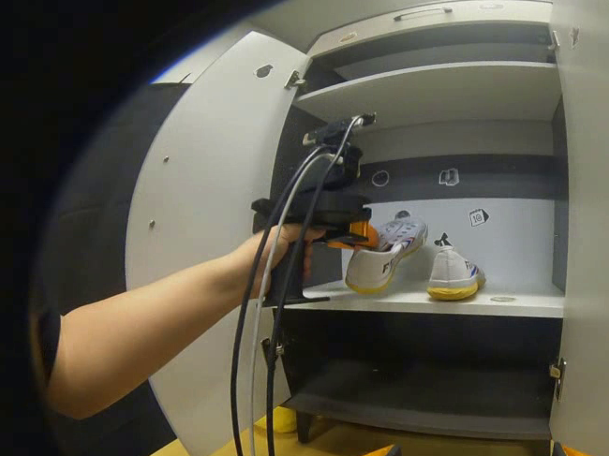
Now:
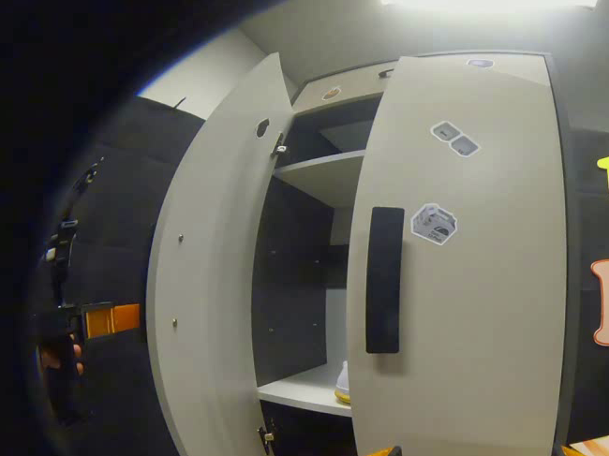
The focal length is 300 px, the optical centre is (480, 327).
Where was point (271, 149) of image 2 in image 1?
[283, 84]
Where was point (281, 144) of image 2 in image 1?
[299, 79]
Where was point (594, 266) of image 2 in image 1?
out of view
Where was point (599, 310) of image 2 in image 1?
out of view
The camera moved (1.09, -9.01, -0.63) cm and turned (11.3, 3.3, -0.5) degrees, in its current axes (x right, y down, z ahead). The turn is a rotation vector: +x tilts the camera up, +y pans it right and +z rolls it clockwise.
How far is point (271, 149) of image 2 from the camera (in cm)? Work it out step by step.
Same point in image 1: (283, 84)
Lens distortion: too large to triangulate
Estimated depth ~ 32.4 cm
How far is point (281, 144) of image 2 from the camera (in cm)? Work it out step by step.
Same point in image 1: (299, 79)
Lens distortion: too large to triangulate
Estimated depth ~ 34.2 cm
